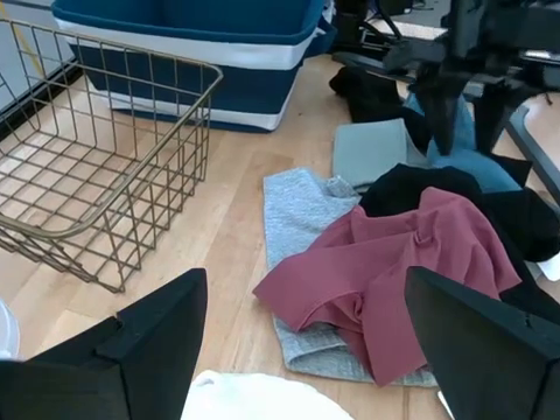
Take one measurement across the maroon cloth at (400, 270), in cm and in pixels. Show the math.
Physical span ≈ 13.0 cm
Edge pixels: (337, 326), (473, 208)
Span in pixels = sqrt((473 - 337)^2 + (326 - 208)^2) = 180 px
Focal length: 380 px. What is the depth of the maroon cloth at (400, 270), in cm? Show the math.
Distance = focal length * physical span / span in pixels = 380 * 13.0 / 180 = 27.4 cm
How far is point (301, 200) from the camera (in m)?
0.391
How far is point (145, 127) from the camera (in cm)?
48.8
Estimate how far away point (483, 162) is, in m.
0.376
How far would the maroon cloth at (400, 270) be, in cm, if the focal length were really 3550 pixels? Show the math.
Distance = focal length * physical span / span in pixels = 3550 * 13.0 / 180 = 256.4 cm
